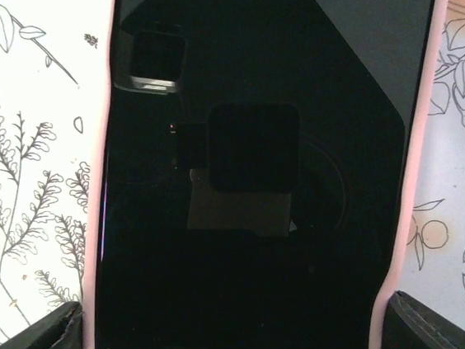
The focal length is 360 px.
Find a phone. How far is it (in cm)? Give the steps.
Location: (235, 306)
Edge pixels: (104, 170), (397, 203)
Apparent span = √((397 - 104)² + (203 - 170)²) = 295 px
Physical span ≈ 7.7 cm
Distance = focal length · physical span / apparent span = 360 · 7.7 / 295 = 9.4 cm
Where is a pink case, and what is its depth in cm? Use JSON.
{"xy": [434, 38], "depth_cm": 9.2}
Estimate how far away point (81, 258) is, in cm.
9.6
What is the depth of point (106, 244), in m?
0.09
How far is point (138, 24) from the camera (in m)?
0.09
